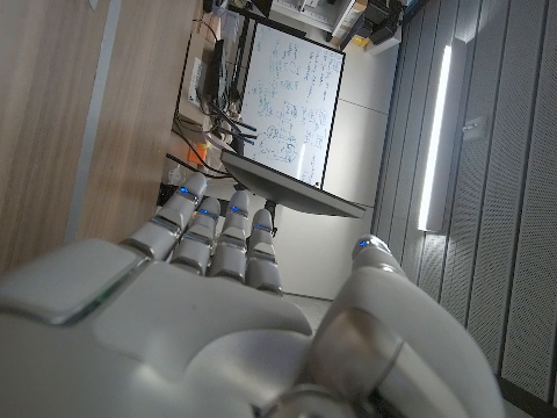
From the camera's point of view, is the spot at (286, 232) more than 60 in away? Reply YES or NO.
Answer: YES
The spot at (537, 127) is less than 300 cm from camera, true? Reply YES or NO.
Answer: YES
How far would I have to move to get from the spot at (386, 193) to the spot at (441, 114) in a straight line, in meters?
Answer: 0.750 m
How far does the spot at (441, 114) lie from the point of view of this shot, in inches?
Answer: 66.4 in
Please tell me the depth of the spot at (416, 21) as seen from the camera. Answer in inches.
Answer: 90.6 in
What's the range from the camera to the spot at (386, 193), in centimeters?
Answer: 228.6 cm
